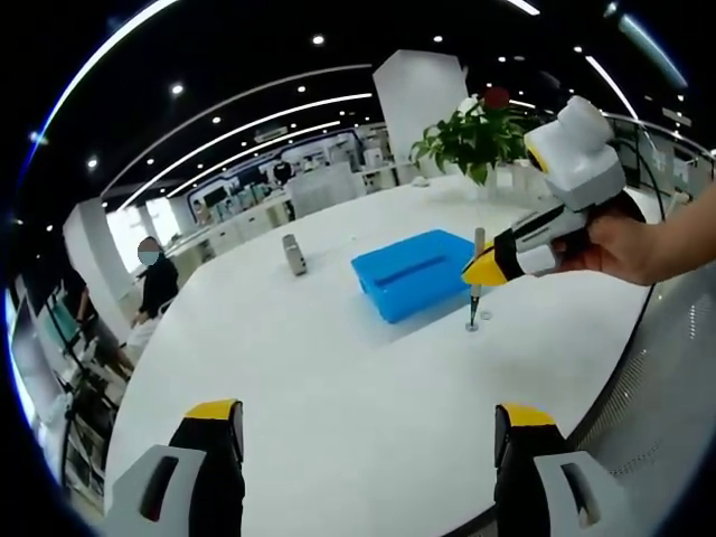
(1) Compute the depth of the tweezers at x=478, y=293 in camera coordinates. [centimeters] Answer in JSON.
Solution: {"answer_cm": 22.6}
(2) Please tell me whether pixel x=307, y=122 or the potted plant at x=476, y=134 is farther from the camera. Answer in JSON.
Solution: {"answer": "pixel x=307, y=122"}
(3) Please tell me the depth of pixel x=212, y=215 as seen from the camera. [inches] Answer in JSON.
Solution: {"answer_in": 155.2}
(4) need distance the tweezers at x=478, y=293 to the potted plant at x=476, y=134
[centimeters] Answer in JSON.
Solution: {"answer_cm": 56.8}
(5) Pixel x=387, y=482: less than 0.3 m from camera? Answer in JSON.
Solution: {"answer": true}
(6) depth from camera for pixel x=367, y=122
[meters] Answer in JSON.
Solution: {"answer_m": 4.155}
